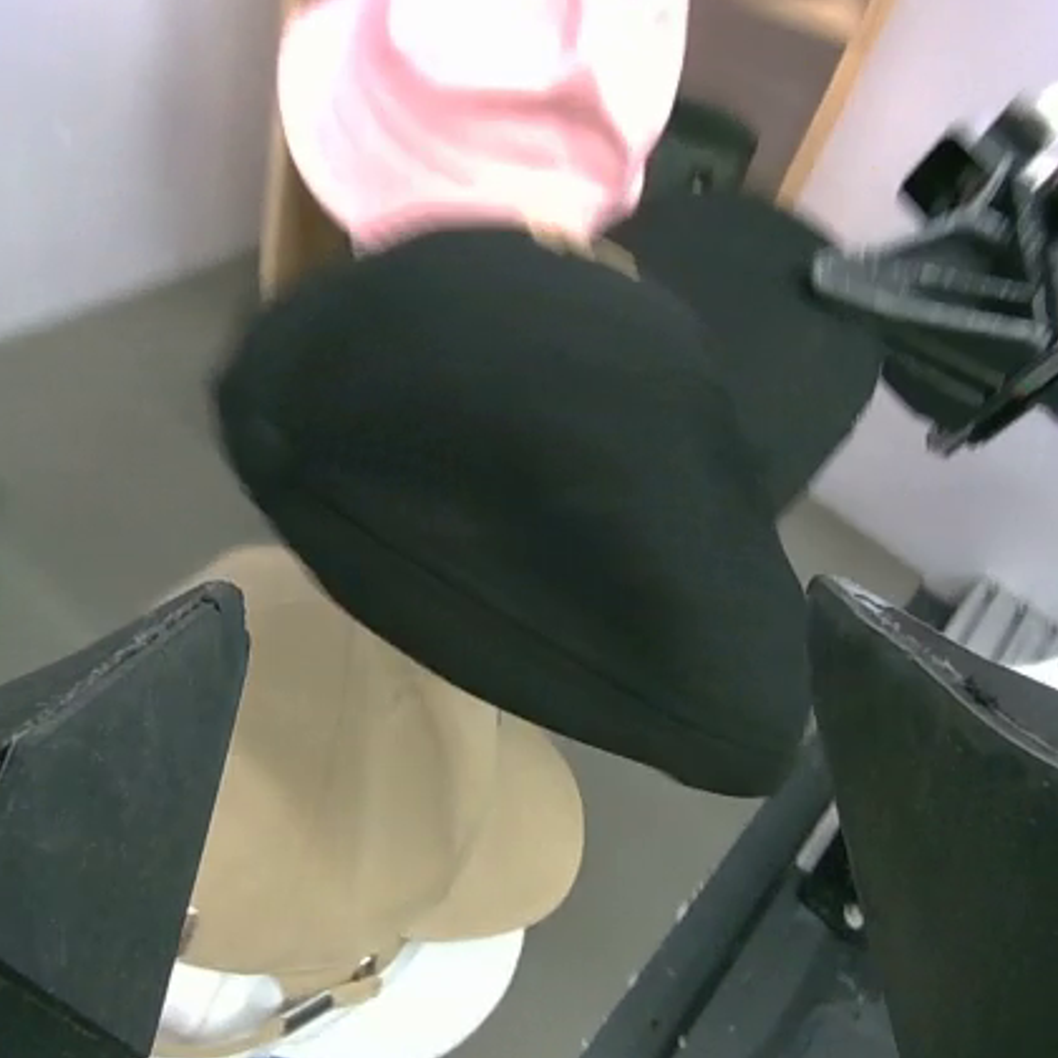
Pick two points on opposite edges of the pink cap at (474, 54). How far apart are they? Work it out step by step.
Real size ≈ 21.0 cm
Edge pixels: (279, 66), (684, 42)
Size in the image = √((684 − 279)² + (66 − 42)²) = 406 px
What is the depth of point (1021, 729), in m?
0.088
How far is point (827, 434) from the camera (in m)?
0.289
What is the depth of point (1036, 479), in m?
0.838
